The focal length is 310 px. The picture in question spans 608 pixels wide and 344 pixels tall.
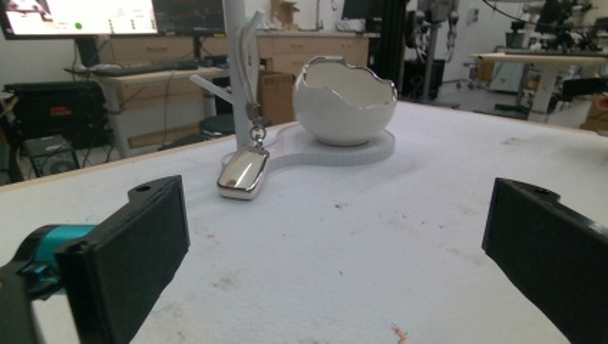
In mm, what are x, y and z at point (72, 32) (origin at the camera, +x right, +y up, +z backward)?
(-990, 598, -1318)

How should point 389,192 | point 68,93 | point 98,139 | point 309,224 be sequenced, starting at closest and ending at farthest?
1. point 309,224
2. point 389,192
3. point 68,93
4. point 98,139

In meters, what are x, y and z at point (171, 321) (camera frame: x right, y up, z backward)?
(-0.072, -0.082, -0.169)

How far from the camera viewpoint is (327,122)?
1.212ft

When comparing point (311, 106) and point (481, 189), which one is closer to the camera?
point (481, 189)

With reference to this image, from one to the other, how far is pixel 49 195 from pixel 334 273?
29.4 cm

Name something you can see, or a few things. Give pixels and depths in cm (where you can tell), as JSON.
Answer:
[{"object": "tag", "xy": [245, 172], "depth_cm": 31.5}, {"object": "bowl", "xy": [347, 101]}]

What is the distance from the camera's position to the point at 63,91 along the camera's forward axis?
195.5cm

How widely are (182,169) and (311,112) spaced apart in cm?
16.8

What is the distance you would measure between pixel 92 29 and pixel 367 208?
5.305 ft

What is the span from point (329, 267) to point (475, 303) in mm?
89

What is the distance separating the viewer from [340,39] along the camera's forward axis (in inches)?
127.47

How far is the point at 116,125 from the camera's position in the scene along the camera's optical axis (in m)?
1.632

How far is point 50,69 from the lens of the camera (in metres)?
2.392

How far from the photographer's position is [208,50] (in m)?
2.014

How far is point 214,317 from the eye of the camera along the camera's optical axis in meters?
0.172

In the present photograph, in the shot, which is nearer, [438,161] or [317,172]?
[317,172]

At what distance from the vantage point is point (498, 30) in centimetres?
352.7
